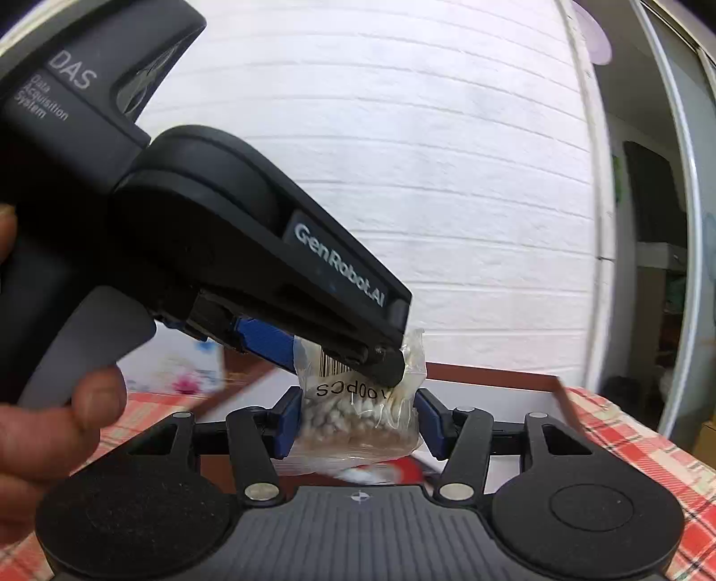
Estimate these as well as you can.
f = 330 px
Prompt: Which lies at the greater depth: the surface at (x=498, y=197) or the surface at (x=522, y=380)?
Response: surface at (x=498, y=197)

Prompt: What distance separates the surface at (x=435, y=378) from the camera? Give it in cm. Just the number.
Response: 30.2

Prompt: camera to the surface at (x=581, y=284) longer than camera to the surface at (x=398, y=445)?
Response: yep

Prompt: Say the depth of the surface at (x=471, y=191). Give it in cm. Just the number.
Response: 49.0

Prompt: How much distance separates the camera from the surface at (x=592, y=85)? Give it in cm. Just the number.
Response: 47.3

